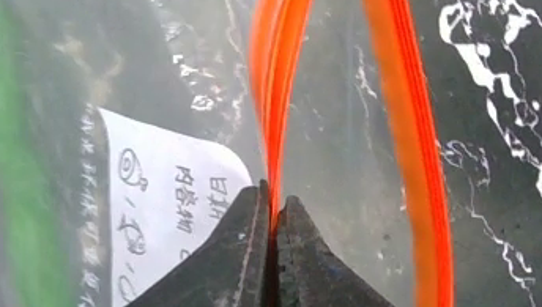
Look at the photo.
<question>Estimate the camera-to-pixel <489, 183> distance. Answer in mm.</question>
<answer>~364 mm</answer>
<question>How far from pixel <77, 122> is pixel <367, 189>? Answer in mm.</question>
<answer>~147 mm</answer>
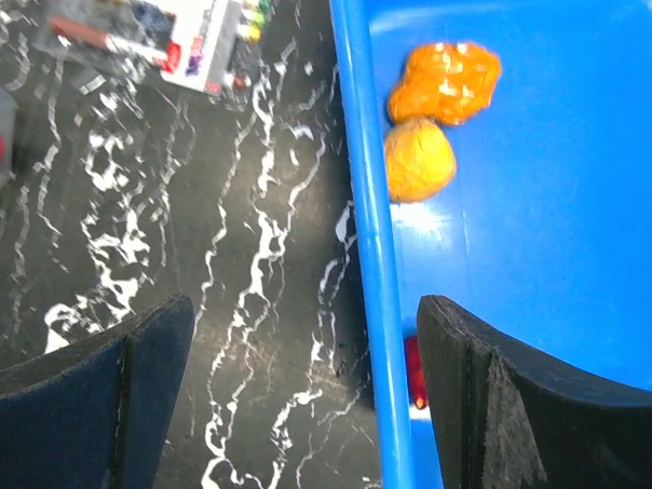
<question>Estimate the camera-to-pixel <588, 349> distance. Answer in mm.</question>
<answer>~381 mm</answer>
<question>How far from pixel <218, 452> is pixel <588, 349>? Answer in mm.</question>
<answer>~312 mm</answer>
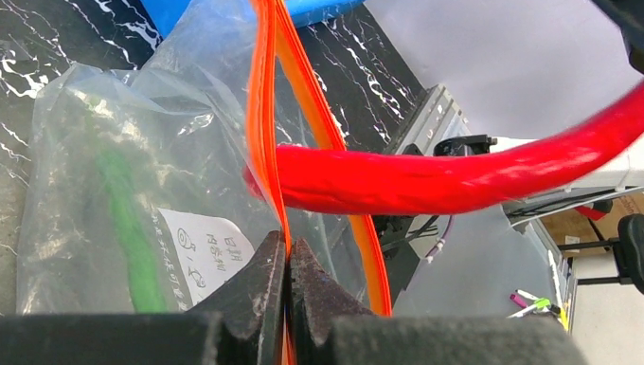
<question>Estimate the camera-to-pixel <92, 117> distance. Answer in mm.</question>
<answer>~309 mm</answer>
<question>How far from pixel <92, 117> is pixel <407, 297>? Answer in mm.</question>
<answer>~452 mm</answer>
